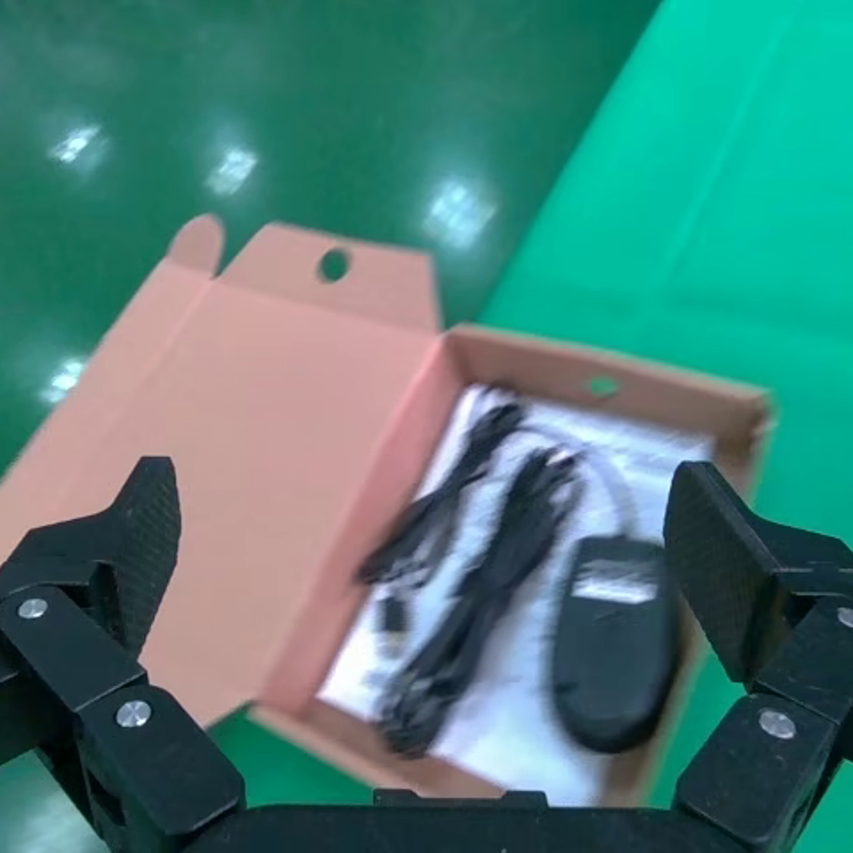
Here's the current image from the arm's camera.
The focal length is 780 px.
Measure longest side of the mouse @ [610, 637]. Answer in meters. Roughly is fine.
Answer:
Approximately 0.10 meters.
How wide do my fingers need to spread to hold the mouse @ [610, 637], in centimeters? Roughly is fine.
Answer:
6 centimeters, roughly.
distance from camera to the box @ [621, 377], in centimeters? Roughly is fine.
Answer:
I'd say 40 centimeters.
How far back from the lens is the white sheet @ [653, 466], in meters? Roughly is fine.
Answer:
Estimated at 0.40 meters.
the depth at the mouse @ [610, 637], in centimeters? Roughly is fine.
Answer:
It's 36 centimeters away.
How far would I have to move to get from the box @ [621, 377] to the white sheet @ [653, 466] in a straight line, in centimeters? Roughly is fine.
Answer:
I get 5 centimeters.
